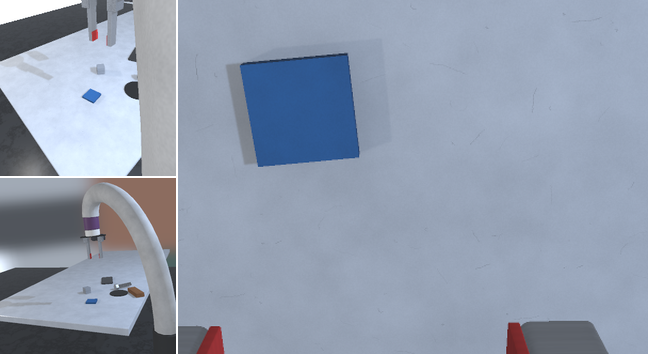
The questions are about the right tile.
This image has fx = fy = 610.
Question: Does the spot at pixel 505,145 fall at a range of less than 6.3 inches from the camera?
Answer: nope

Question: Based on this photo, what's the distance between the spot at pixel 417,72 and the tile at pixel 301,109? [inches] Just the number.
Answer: 2.4

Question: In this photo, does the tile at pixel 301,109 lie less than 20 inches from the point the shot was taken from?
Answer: yep

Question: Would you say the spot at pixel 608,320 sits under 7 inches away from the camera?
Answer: nope

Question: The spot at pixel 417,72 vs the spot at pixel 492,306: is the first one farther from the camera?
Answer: nope

